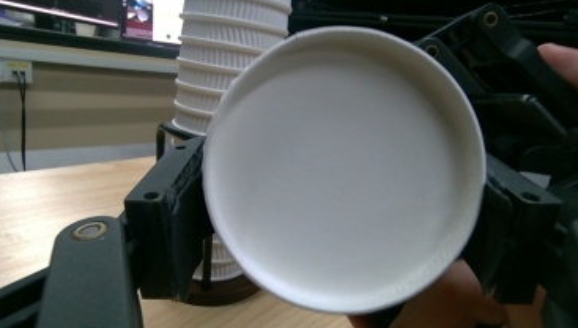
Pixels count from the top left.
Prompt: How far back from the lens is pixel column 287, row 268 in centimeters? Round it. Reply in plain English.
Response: 8 cm.

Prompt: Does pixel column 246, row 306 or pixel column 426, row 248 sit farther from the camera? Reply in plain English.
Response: Pixel column 246, row 306, by depth.

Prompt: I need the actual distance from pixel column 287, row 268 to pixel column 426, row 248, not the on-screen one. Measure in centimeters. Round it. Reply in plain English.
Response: approx 3 cm

